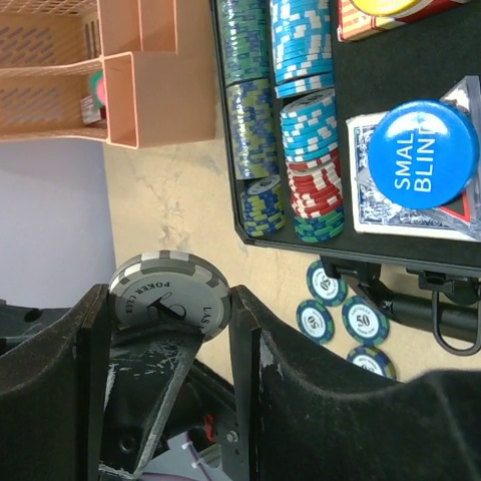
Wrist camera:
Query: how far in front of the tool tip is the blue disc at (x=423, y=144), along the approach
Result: 7.6 centimeters.
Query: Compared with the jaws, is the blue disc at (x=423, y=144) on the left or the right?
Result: Right.
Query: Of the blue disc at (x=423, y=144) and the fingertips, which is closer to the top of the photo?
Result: The blue disc at (x=423, y=144).
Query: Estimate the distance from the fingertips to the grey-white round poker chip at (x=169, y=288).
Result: 1.8 centimeters.
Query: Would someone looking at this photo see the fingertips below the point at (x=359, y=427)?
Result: No.
